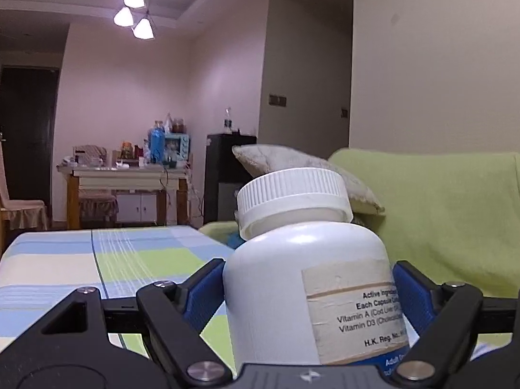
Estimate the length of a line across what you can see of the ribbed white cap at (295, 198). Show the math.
Physical size ≈ 4.5 cm
Edge pixels: (237, 209), (346, 190)
Size in the image = √((346 - 237)² + (209 - 190)²) = 111 px
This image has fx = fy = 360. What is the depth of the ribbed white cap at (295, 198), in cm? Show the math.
Depth = focal length × physical size / size in the image = 360 × 4.5 / 111 = 14.6 cm
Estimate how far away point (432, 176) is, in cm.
129.9
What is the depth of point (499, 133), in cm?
139.2
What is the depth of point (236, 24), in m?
3.404
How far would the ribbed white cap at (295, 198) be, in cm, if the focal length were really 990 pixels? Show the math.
Depth = focal length × physical size / size in the image = 990 × 4.5 / 111 = 40.1 cm
